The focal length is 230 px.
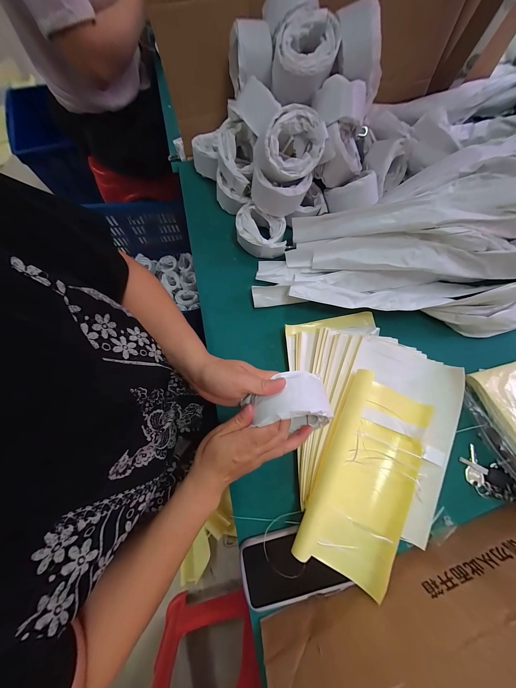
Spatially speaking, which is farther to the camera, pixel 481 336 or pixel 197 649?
pixel 197 649

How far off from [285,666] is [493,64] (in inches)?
45.03

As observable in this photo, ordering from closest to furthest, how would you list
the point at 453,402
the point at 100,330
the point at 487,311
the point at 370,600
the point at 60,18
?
the point at 100,330, the point at 370,600, the point at 453,402, the point at 487,311, the point at 60,18

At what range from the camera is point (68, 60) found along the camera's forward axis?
57.2 cm

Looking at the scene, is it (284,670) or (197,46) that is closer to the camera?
(284,670)

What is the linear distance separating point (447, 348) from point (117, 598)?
23.29 inches

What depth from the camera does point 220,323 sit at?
433mm

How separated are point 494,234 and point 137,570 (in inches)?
27.14

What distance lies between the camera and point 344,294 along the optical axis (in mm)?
397

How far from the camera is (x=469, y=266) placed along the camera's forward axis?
39.0 cm

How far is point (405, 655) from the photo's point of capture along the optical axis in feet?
0.789

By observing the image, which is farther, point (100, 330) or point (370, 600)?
point (370, 600)

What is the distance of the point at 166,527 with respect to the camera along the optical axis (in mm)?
254

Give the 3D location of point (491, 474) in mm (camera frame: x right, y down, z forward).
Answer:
(377, 210, 366)

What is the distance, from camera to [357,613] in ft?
0.931

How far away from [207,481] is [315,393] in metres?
0.158

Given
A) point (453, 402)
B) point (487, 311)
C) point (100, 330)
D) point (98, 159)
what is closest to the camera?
point (100, 330)

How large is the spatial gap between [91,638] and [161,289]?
0.371m

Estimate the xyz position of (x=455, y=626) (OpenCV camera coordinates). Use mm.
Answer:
(218, 311, 250)

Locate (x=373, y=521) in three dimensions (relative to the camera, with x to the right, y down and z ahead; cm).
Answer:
(16.5, 25.3, 32.3)

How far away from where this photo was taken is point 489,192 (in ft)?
1.187

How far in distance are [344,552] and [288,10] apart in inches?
31.01

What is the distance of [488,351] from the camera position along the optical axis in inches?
16.66
